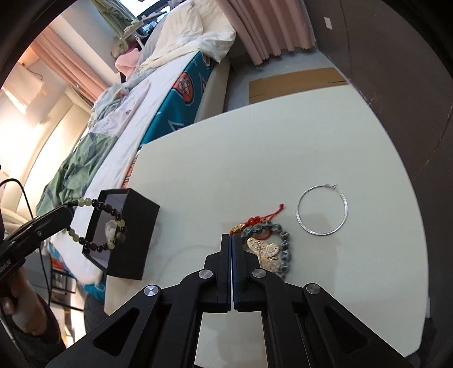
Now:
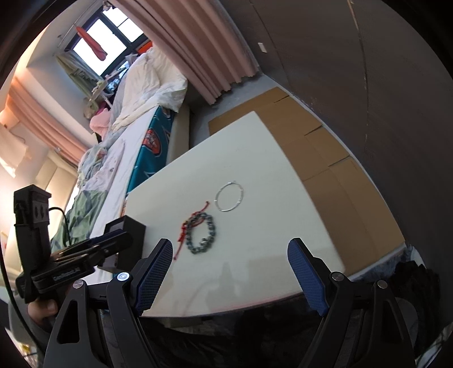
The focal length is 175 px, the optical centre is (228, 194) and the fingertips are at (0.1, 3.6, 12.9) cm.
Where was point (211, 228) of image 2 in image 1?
[286, 259]
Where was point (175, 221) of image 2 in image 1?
[215, 216]
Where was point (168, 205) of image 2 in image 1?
[202, 182]
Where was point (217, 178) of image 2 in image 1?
[302, 168]
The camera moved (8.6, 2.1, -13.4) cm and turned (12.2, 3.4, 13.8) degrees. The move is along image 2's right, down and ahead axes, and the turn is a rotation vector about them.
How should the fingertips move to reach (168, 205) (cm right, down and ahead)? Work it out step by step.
Same point in image 1: (202, 182)
Lens distortion: too large to triangulate
Estimated depth ≈ 35.7 cm
Right of the camera ≈ -12.9 cm
Down from the camera ≈ 2.3 cm
Offset = (right, down, depth) - fingertips = (-12.9, 2.3, 35.7) - (0.1, 3.6, 12.9) = (-13.0, -1.3, 22.8) cm
If I closed now, would that point be between the fingertips? no
